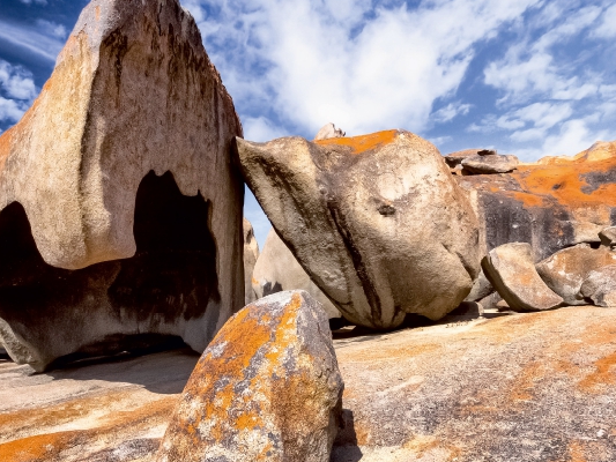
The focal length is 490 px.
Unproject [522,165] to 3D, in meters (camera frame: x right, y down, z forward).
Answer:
(5.26, -1.58, 12.07)

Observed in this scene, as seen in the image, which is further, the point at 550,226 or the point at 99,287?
the point at 550,226

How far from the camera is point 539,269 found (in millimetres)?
6347

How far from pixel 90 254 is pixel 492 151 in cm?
1298

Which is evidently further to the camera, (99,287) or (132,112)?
(99,287)

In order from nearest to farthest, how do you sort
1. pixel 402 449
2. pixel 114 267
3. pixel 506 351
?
pixel 402 449 → pixel 506 351 → pixel 114 267

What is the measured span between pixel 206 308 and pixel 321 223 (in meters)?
1.99

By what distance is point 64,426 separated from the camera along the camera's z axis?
11.8 ft

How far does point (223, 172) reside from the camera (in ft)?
20.2

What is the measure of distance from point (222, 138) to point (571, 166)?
7.63 metres

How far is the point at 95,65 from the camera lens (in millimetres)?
3823

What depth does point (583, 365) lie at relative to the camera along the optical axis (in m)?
3.19

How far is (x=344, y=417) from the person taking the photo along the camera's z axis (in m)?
3.05

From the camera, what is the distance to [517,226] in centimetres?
872

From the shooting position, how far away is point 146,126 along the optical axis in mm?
4506

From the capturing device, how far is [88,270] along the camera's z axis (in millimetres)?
6703

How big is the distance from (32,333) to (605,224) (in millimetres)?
8977

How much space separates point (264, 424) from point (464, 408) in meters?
1.52

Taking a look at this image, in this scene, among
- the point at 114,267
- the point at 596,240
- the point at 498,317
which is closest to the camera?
the point at 498,317

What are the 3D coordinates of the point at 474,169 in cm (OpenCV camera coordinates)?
(399, -146, 1181)

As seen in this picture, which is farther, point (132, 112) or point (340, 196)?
point (340, 196)

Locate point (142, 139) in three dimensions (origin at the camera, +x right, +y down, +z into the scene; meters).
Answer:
(-1.49, -0.82, 4.46)

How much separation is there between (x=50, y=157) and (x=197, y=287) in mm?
3308
